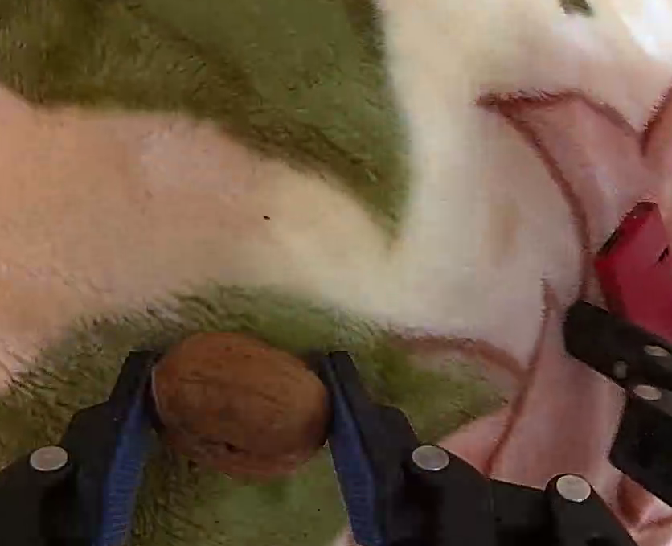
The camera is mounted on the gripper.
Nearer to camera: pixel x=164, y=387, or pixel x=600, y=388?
Pixel x=164, y=387.
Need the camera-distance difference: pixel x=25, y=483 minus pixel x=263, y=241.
-5.1 centimetres.
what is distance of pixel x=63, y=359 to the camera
10.5 centimetres.
